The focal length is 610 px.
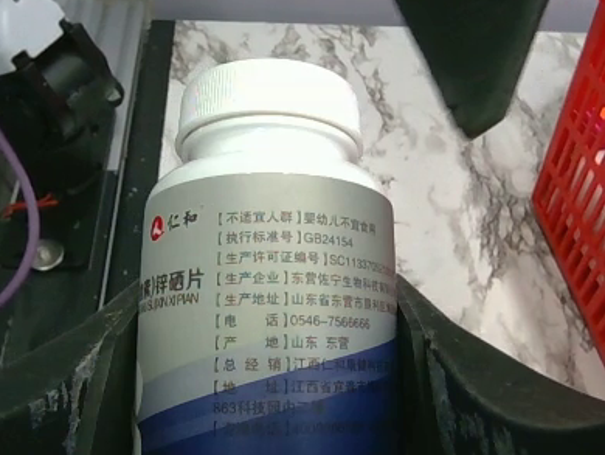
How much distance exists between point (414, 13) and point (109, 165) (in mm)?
437

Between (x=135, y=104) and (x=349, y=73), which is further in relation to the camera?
(x=349, y=73)

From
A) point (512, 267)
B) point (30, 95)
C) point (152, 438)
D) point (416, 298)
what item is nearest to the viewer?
point (152, 438)

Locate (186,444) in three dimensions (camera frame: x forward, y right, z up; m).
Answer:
(0.094, -0.018, -0.033)

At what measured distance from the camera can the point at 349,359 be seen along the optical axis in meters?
0.10

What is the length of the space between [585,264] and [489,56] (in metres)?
0.38

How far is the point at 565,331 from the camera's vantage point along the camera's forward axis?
49.9cm

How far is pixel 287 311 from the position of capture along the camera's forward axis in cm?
9.7

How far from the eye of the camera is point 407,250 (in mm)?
535

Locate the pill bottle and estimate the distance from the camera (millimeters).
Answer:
(272, 364), 94 millimeters

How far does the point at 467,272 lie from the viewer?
1.728ft

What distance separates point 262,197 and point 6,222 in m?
0.48

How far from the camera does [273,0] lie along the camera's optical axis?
0.73 metres

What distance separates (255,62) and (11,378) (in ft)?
0.22

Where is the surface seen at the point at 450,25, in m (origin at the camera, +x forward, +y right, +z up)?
(0.170, 0.042, 0.057)

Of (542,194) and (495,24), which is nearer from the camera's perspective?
(495,24)

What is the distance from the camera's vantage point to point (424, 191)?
0.58 m

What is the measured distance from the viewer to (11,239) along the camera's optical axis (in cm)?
50.2
